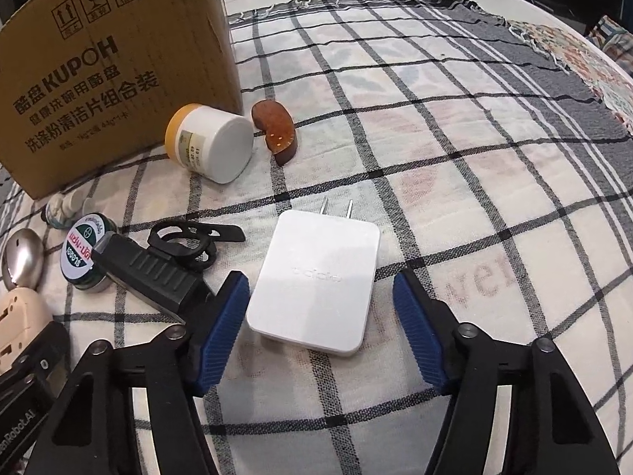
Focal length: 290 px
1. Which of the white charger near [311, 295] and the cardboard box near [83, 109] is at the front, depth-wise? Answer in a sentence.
When the white charger near [311, 295] and the cardboard box near [83, 109] are compared by distance to the camera, the closer is the white charger.
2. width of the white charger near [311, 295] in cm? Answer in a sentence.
The white charger near [311, 295] is approximately 4.3 centimetres in width.
